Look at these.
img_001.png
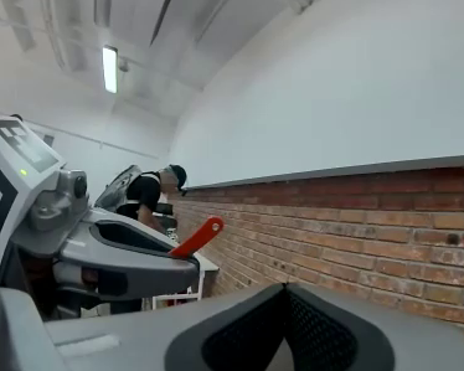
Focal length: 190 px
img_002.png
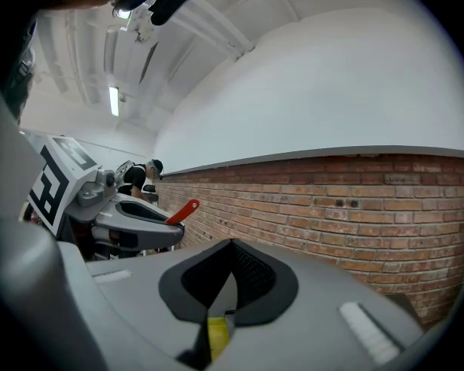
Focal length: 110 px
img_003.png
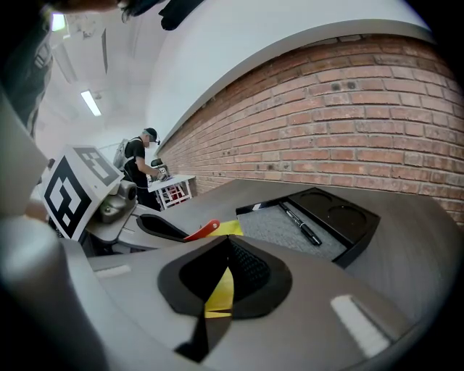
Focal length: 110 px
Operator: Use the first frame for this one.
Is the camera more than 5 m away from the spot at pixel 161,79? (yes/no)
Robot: no
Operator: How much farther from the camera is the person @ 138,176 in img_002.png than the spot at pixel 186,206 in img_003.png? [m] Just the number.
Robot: 0.52
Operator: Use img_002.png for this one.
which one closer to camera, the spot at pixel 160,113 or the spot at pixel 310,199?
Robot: spot at pixel 310,199
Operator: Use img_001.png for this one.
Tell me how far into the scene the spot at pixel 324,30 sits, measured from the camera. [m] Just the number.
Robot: 0.78
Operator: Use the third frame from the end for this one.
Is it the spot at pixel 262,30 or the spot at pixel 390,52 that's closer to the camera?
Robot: spot at pixel 390,52
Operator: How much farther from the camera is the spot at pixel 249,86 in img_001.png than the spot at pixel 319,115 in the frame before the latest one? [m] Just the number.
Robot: 1.00
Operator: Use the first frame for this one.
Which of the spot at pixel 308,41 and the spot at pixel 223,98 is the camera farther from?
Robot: spot at pixel 223,98
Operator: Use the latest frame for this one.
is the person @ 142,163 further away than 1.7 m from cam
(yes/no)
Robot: no
